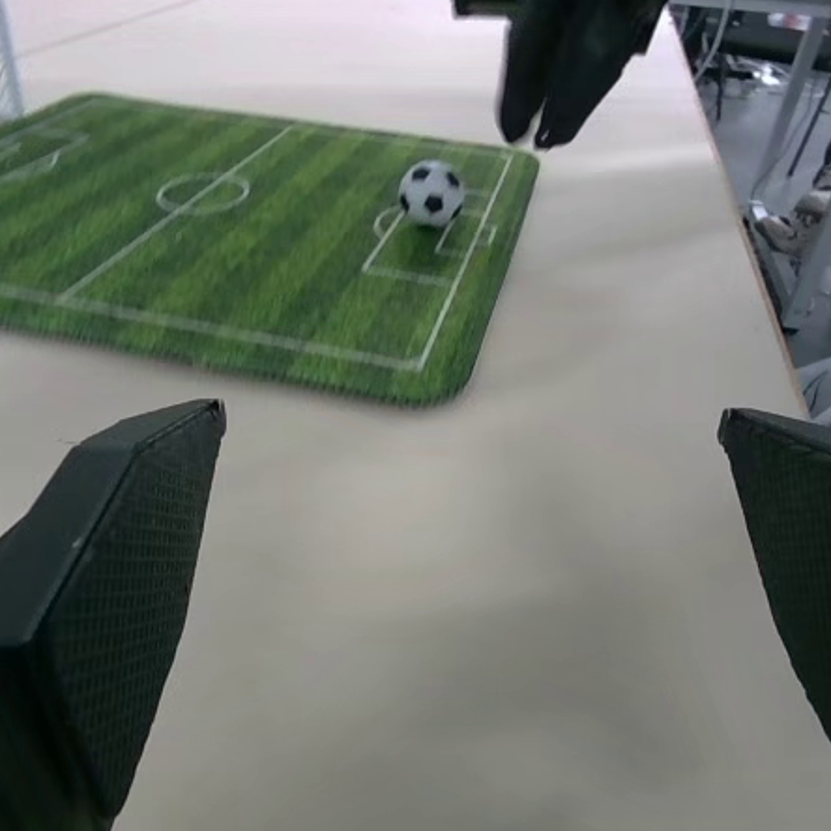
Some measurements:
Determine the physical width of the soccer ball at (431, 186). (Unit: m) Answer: 0.02 metres
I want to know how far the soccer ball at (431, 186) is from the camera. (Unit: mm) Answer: Maybe 244 millimetres.
